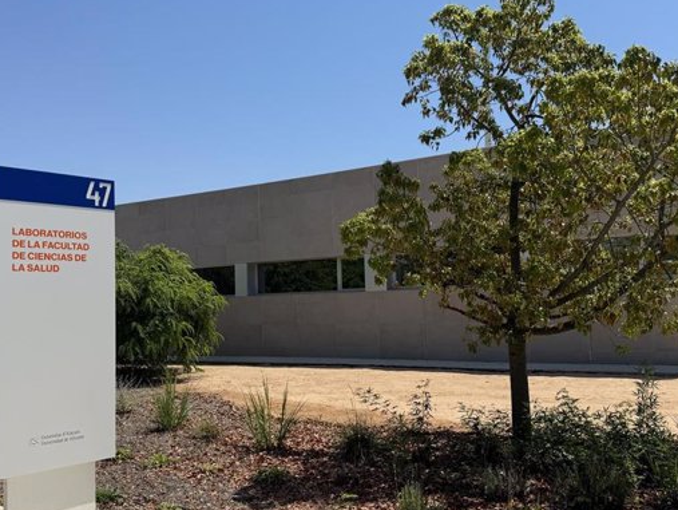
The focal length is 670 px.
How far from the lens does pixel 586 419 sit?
7.44m

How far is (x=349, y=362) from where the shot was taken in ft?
70.3

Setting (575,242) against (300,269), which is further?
(300,269)

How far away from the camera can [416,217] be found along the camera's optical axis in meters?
7.43

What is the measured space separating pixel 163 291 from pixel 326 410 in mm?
6676

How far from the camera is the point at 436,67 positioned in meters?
7.57

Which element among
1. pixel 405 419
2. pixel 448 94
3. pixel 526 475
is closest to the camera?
pixel 526 475

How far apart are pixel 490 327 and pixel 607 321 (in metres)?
1.18

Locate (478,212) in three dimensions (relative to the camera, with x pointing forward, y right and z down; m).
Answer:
(7.86, 1.59, -0.49)

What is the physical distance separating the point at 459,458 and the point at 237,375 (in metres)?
11.6

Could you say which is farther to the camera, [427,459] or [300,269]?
[300,269]

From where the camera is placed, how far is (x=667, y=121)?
5.73 metres

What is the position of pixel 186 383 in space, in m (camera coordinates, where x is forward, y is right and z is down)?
(15.95, -3.65, 3.08)

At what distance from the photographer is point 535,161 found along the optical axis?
624 centimetres

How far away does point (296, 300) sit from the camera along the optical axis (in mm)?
23369

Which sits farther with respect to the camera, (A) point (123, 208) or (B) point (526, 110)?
(A) point (123, 208)

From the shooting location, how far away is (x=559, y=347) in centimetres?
1930

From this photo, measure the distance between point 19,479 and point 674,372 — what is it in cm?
1557

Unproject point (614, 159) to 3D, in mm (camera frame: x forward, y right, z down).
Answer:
(6872, 2723, -939)

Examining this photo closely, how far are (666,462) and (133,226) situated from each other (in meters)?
24.8

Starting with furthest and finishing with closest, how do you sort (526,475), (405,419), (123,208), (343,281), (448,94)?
(123,208)
(343,281)
(405,419)
(448,94)
(526,475)

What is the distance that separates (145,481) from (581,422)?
474cm

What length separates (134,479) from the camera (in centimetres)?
694
